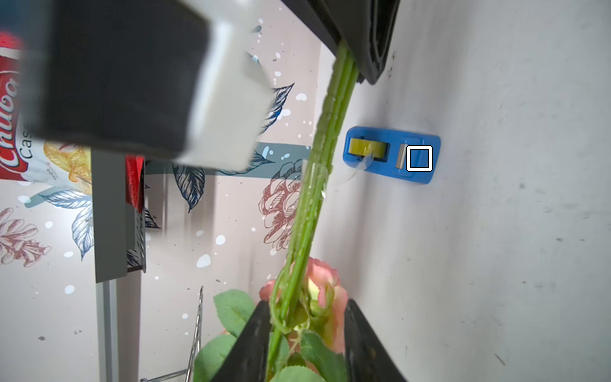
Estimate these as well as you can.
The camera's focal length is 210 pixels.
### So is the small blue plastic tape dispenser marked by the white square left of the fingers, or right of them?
The small blue plastic tape dispenser marked by the white square? right.

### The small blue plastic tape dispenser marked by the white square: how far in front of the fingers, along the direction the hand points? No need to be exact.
The small blue plastic tape dispenser marked by the white square is 156 mm ahead.

